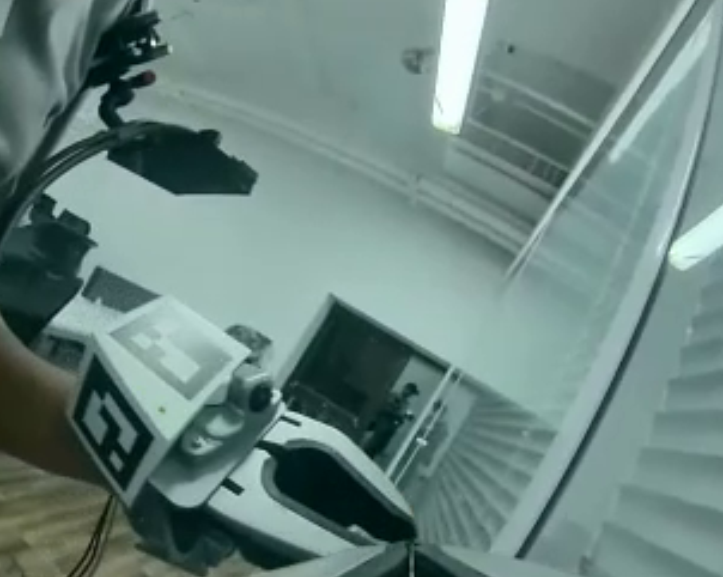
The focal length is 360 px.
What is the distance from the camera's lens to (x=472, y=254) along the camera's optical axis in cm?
310.5

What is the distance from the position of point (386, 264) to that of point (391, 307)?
1.264 ft

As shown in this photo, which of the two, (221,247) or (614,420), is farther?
(221,247)

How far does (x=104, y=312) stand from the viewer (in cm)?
227.4

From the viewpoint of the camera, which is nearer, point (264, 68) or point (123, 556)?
point (123, 556)

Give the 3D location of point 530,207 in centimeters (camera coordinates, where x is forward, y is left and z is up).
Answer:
(264.7, -127.9, 67.3)

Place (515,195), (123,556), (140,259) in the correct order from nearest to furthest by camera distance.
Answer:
(123,556)
(515,195)
(140,259)

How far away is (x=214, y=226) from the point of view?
11.297ft

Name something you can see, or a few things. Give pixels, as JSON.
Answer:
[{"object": "pale ceiling", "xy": [319, 5]}]

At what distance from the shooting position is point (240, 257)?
10.954ft

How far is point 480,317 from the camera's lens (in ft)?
9.712

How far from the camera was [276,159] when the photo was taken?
3560 mm

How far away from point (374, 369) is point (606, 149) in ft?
7.895

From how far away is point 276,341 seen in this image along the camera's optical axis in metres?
3.123

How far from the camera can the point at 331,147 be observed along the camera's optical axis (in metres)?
3.194

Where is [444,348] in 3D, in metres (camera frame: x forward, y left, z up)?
(2.947, -0.691, -0.492)

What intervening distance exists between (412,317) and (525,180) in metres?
1.404

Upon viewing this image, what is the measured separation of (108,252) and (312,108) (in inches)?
98.17
